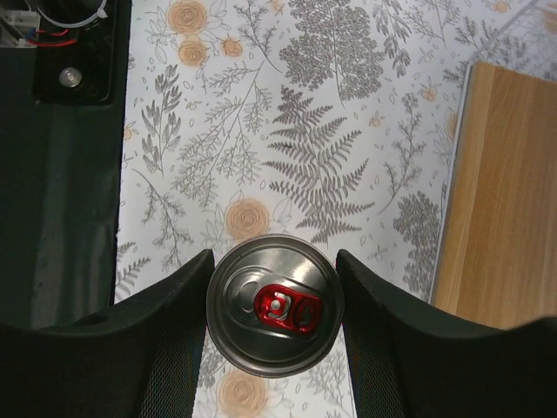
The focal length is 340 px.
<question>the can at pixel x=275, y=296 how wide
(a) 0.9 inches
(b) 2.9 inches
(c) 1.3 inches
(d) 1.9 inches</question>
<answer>d</answer>
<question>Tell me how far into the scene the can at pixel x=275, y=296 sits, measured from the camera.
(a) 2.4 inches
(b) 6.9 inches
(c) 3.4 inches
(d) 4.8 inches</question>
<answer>d</answer>
